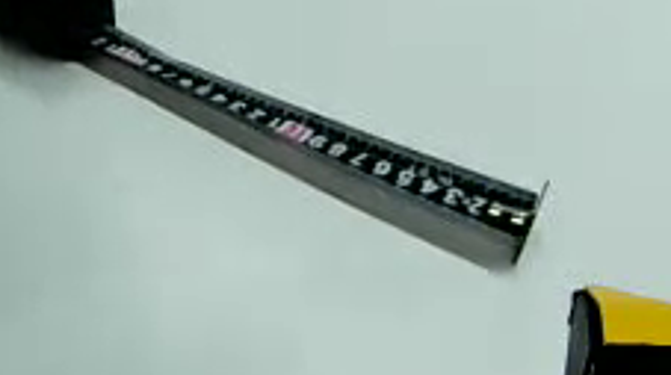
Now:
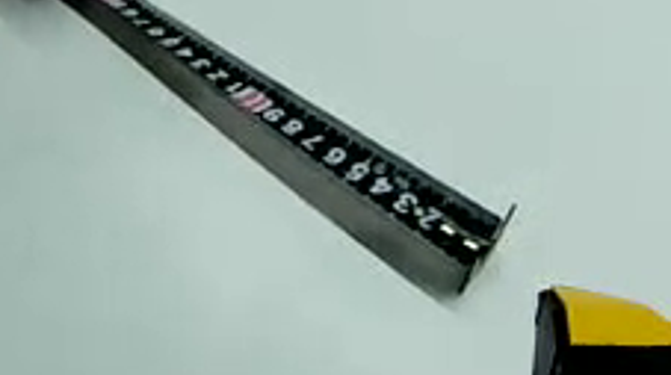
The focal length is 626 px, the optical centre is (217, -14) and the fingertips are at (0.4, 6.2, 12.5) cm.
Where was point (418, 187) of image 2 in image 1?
[461, 181]
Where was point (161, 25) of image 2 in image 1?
[187, 76]
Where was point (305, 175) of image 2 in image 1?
[358, 188]
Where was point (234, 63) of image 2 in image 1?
[268, 101]
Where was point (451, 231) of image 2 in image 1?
[498, 212]
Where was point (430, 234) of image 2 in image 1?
[481, 218]
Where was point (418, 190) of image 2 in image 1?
[461, 184]
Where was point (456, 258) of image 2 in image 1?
[509, 233]
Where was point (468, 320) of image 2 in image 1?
[522, 286]
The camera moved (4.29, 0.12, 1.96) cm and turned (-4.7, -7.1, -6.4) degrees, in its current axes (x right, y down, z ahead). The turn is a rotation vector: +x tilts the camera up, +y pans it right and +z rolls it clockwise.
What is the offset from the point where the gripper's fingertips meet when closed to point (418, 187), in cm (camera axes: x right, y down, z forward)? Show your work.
In image 1: (461, 181)
Lens distortion: too large to triangulate
Estimated depth ≈ 18.6 cm
Right of the camera ≈ 6.4 cm
Down from the camera ≈ 6.4 cm
Offset = (right, down, depth) - fingertips = (6.4, 6.4, 18.6) - (0.4, 6.2, 12.5) = (6.0, 0.2, 6.1) cm
Between the fingers? no
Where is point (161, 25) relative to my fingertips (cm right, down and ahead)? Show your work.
In image 1: (187, 76)
Lens distortion: small
Without the rotation = (187, 76) rotated by (4.7, 7.1, 6.4) degrees = (258, 25)
Parallax in x = 258 - 161 = 97 px
Pixels from centre = 258 - 217 = 41 px
Depth = (focal length * move right - pixels from centre * move ahead) / parallax = (626 * 4.29 - 41 * 1.96) / 97 = (2685.54 - 80.36) / 97 = 2605.18 / 97 = 26.9 cm
Right of the camera = (x - centre x) * depth / focal length = (161 - 217) * 26.9 / 626 = -2.4 cm
Down from the camera = (y - centre y) * depth / focal length = (25 - (-14)) * 26.9 / 626 = 1.7 cm
Offset = (right, down, depth) - fingertips = (-2.4, 1.7, 26.9) - (0.4, 6.2, 12.5) = (-2.8, -4.5, 14.4) cm
Between the fingers? no
